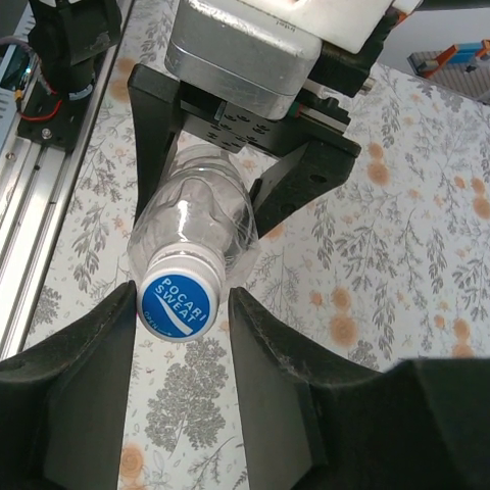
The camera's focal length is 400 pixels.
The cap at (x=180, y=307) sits 0.4 inches from the gripper's fingertips.
